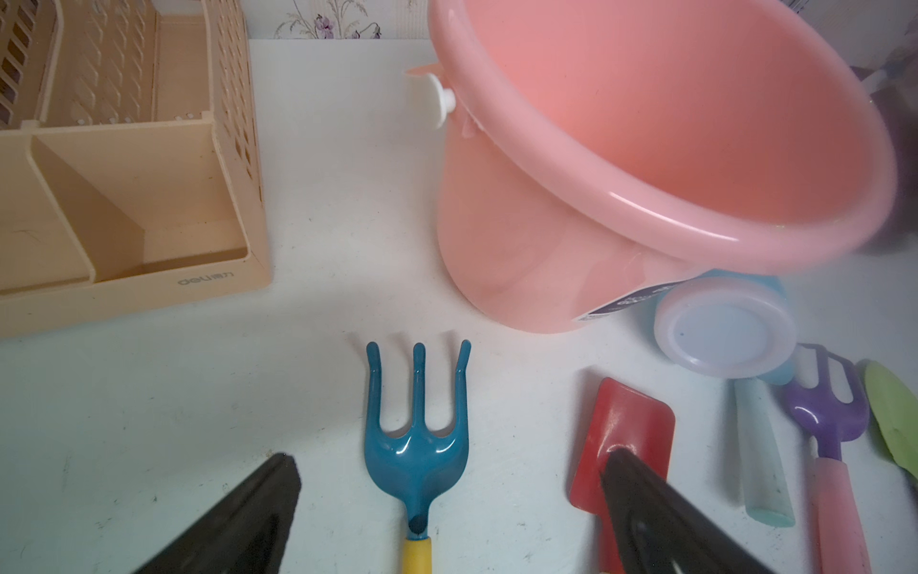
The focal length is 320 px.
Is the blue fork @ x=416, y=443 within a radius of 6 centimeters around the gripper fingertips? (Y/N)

N.

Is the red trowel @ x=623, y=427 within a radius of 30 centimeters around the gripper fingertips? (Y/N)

Y.

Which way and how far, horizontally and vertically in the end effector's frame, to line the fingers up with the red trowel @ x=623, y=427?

Right by 13.0 centimeters, then down by 11.5 centimeters.

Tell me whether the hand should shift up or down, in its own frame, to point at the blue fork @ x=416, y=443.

Down.

